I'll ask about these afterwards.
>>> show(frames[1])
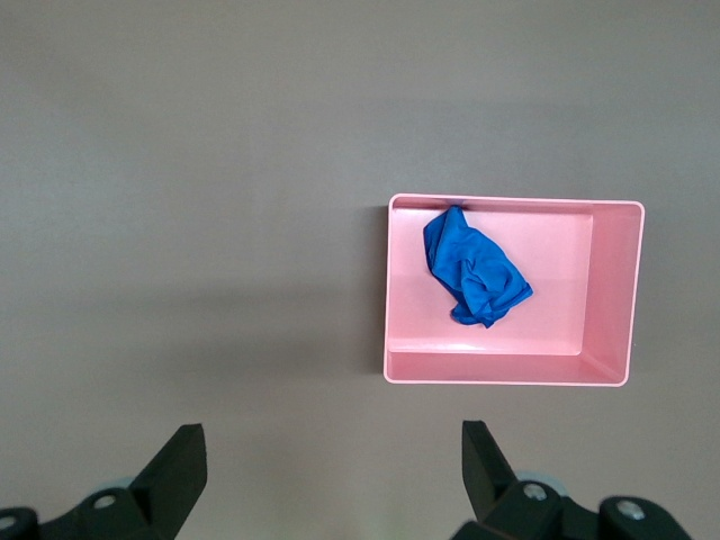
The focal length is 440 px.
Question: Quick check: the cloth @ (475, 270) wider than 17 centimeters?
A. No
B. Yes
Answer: A

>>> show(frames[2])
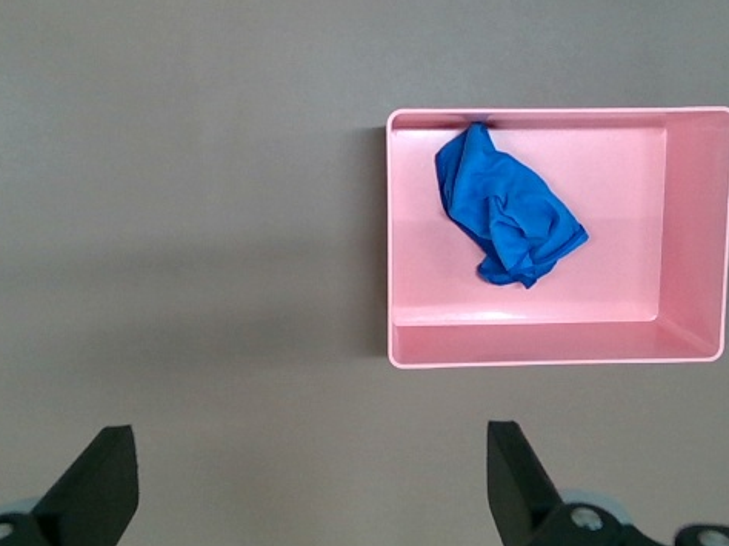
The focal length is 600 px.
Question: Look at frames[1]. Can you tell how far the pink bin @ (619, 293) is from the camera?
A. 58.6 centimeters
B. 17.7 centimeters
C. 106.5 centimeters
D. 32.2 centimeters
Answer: A

